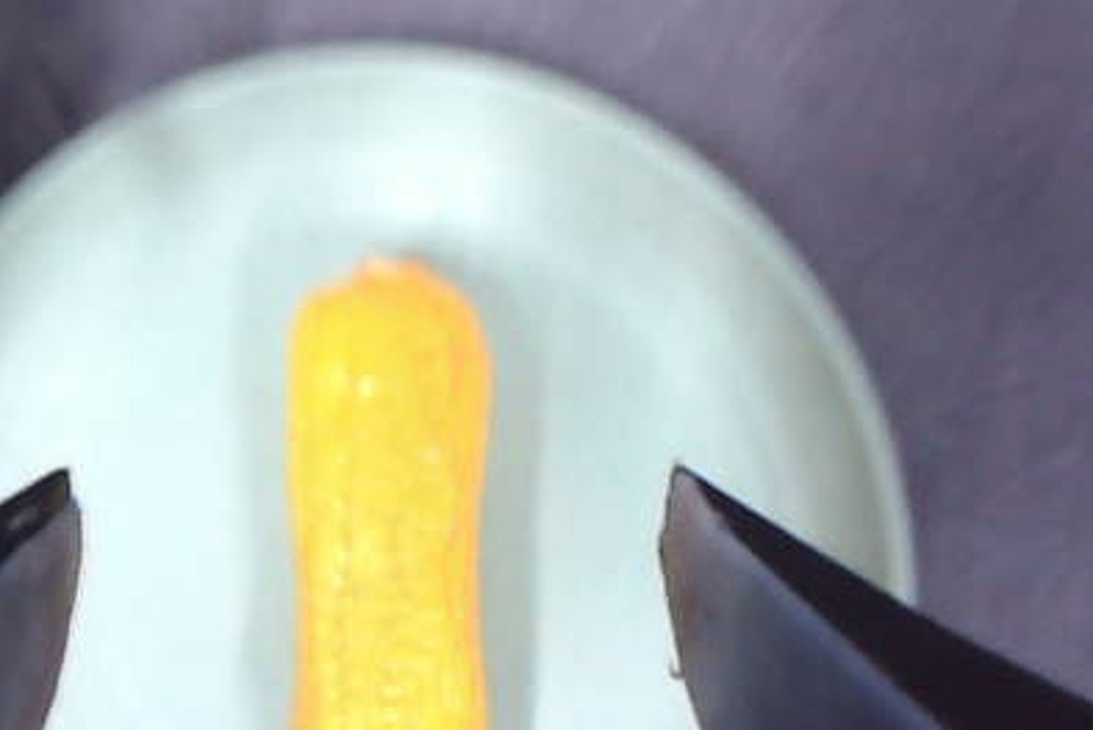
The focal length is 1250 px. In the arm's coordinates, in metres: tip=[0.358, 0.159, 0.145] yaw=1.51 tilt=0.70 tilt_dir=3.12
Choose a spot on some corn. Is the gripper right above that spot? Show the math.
Corn: at (389, 542)
Where the gripper would land: (386, 573)
Offset right in the image ≈ 0.001 m
Offset up in the image ≈ 0.005 m
Image right, in the arm's axes = (cos(yaw), sin(yaw)) = (cos(1.51), sin(1.51)) = (0.061, 0.998)
Image up, in the arm's axes = (-sin(yaw), cos(yaw)) = (-0.998, 0.061)
Move = offset right × image right + offset up × image up = 0.001 × (0.061, 0.998) + 0.005 × (-0.998, 0.061) = (-0.005, 0.001) m
Target = tip + move = (0.358, 0.159) + (-0.005, 0.001) = (0.353, 0.160) m
Distance to move = √((-0.005)² + 0.001²) = 0.005 m
Lined up (within 0.02 m)? 0.005 < 0.02, so yes
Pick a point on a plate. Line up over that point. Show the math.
Plate: at (717, 292)
Where the gripper would land: (386, 573)
Offset right in the image ≈ 0.067 m
Offset up in the image ≈ 0.057 m
Image right, in the arm's axes = (cos(yaw), sin(yaw)) = (cos(1.51), sin(1.51)) = (0.061, 0.998)
Image up, in the arm's axes = (-sin(yaw), cos(yaw)) = (-0.998, 0.061)
Move = offset right × image right + offset up × image up = 0.067 × (0.061, 0.998) + 0.057 × (-0.998, 0.061) = (-0.053, 0.070) m
Target = tip + move = (0.358, 0.159) + (-0.053, 0.070) = (0.305, 0.229) m
Distance to move = √((-0.053)² + 0.070²) = 0.088 m
Lined up already (within 0.02 m)? 0.088 ≥ 0.02, so no
